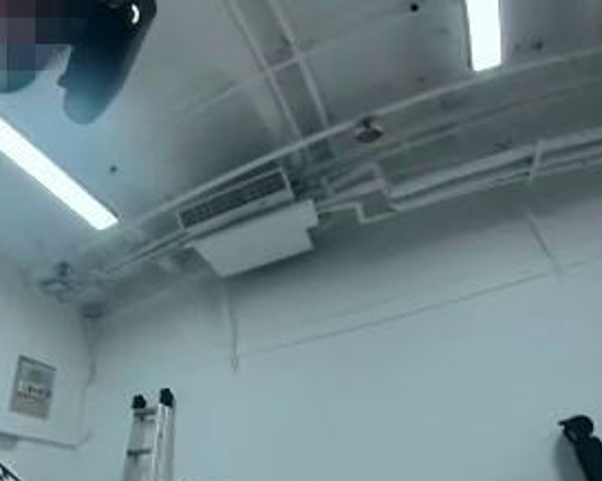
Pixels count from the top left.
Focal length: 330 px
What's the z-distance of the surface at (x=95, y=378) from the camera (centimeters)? 263.2cm from the camera.
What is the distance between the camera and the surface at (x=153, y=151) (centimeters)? Close to 232.6cm.
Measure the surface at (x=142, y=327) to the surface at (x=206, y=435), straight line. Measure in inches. Approximately 51.4in.
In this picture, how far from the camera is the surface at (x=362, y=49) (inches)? About 92.2in.
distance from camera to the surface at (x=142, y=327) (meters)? Roughly 2.859m from the viewpoint.
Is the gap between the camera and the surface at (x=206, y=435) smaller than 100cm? No.
